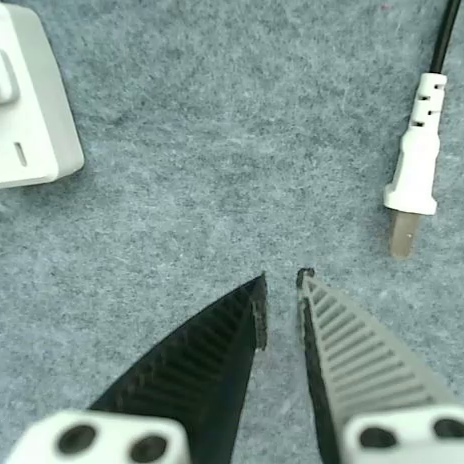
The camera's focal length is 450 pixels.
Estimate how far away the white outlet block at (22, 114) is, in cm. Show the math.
Real span ≈ 4.9 cm
Edges: (22, 186), (23, 7)
Span in pixels = √((23 − 22)² + (186 − 7)²) = 179 px
Distance from the camera = focal length × real span / span in pixels = 450 × 4.9 / 179 = 12.3 cm
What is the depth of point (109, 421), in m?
0.075
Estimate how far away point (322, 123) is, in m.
0.140
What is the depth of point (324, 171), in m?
0.146
